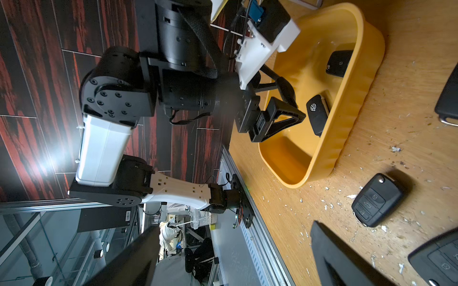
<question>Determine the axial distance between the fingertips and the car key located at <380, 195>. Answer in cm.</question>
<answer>7.9</answer>
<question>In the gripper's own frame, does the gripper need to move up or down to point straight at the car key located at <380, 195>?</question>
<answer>down</answer>
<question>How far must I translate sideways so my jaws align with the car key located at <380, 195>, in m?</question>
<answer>right: 0.172</answer>
